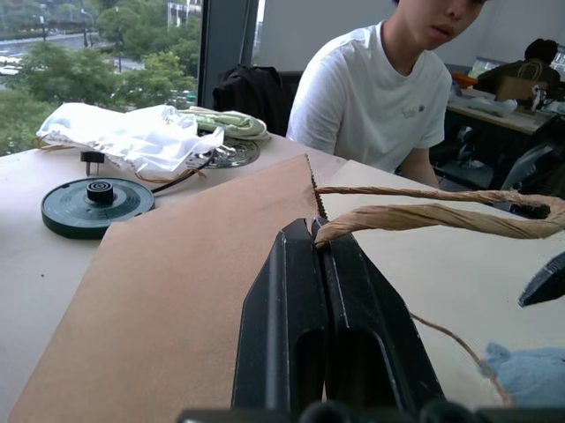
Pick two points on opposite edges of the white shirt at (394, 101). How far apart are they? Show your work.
True size: about 39.0 cm
Edge pixels: (305, 71), (444, 118)
Size in the image = sqrt((444 - 305)^2 + (118 - 71)^2) = 147 px
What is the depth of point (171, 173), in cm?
51.0
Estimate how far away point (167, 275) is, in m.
0.145
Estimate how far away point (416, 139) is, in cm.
91.5
